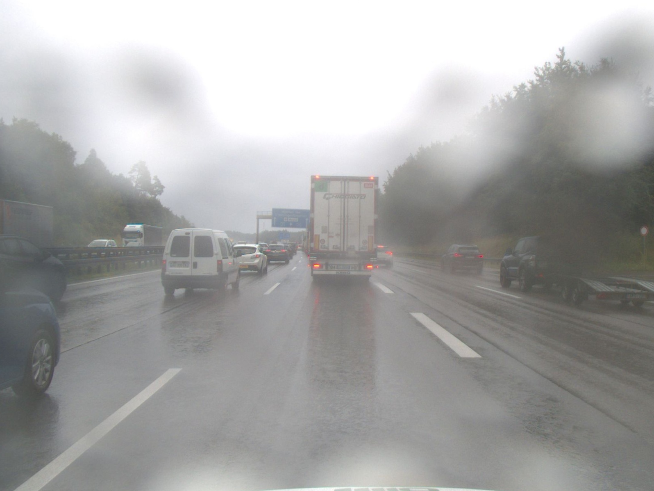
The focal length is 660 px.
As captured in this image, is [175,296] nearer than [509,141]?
Yes

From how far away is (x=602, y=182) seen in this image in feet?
149

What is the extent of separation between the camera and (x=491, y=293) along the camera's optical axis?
69.6ft

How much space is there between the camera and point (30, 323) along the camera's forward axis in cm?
623

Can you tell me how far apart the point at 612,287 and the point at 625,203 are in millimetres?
37154

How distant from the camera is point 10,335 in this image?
5.94 m

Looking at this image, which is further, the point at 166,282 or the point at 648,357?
the point at 166,282

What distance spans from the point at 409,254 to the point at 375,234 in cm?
150

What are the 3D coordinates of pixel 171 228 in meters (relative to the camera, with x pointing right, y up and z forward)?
(-4.37, 0.45, 18.78)

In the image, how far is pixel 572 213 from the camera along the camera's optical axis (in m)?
56.3

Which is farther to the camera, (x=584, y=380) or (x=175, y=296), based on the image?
(x=175, y=296)

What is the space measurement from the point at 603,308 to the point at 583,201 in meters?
33.5

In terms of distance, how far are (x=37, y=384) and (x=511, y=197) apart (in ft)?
241

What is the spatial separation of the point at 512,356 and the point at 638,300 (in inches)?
316

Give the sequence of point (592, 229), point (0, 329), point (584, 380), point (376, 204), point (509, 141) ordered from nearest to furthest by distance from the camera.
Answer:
point (0, 329), point (584, 380), point (376, 204), point (592, 229), point (509, 141)

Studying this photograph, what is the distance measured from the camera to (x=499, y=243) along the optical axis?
6316cm

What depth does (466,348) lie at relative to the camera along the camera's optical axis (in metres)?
9.83

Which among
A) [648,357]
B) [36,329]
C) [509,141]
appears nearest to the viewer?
[36,329]

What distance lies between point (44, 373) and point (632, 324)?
43.7 feet

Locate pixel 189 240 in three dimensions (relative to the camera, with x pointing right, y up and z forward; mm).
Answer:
(-3854, 130, 18785)

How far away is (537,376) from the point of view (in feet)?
25.3

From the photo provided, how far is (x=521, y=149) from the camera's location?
62.8 m

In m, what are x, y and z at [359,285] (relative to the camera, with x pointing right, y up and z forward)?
(1.22, -1.44, 25.18)
